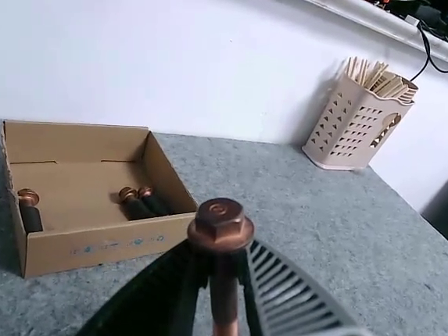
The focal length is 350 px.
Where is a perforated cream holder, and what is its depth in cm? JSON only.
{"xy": [361, 121], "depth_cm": 58.4}
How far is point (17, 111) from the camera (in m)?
0.416
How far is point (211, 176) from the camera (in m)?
0.490
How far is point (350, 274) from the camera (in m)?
0.441
